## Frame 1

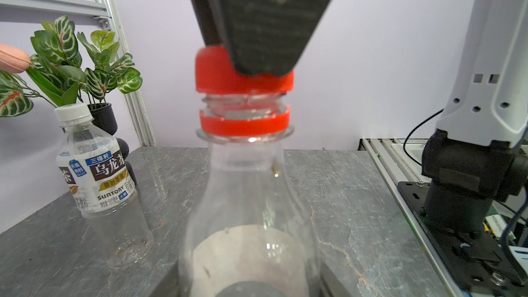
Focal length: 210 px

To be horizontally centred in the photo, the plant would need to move right.
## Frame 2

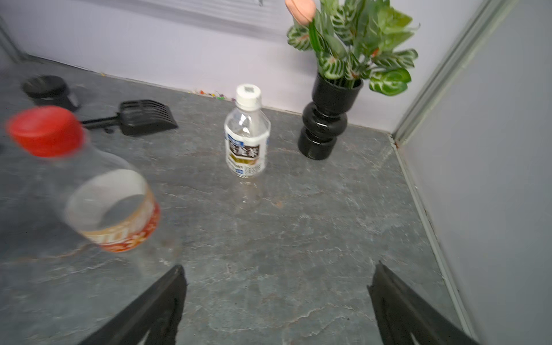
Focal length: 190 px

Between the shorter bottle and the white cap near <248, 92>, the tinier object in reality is the white cap.
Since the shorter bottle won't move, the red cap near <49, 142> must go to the right in the image to meet it.
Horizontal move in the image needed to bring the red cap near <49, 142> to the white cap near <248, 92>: right.
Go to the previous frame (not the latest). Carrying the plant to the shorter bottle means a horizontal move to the right in the frame.
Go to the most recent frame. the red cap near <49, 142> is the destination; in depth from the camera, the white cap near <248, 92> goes closer
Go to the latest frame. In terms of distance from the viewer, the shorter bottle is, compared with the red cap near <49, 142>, farther.
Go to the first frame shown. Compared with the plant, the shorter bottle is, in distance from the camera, closer.
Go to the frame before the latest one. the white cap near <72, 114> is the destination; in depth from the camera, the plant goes closer
